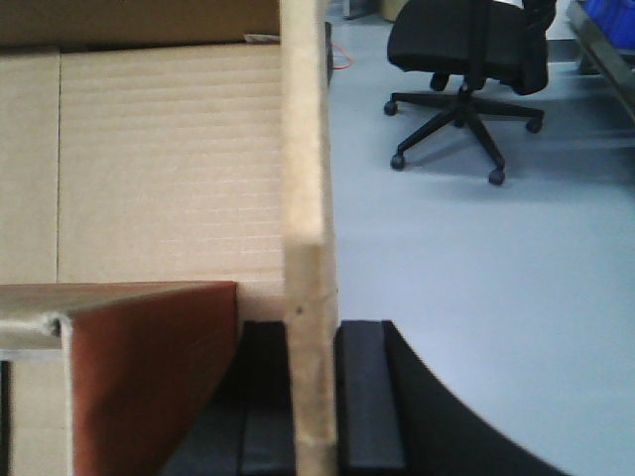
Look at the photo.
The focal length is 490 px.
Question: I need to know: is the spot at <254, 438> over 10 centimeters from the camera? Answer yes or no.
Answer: no

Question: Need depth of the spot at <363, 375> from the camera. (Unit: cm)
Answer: about 8.9 centimeters

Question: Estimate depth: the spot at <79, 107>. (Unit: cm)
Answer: about 29.2 centimeters

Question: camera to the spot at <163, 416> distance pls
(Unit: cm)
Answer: about 17.1 centimeters

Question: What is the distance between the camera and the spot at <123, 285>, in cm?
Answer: about 24.7 centimeters

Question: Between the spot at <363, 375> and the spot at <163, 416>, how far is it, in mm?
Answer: about 110 millimeters

